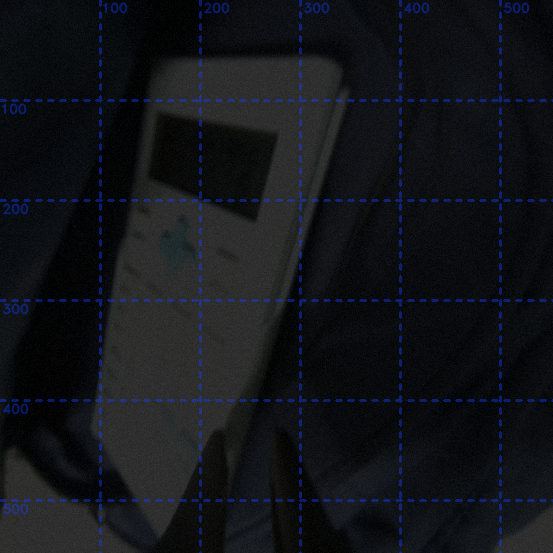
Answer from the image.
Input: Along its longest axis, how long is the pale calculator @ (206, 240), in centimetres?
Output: Roughly 17.9 cm
